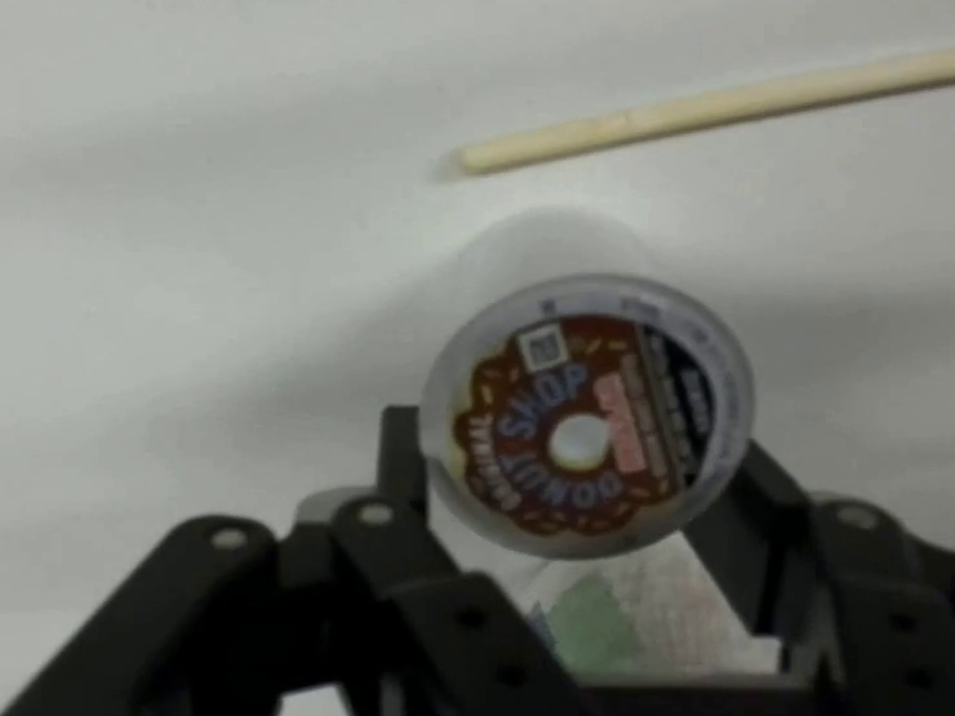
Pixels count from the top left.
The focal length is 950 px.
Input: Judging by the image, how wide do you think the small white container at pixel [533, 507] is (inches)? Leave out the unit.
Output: 1.8
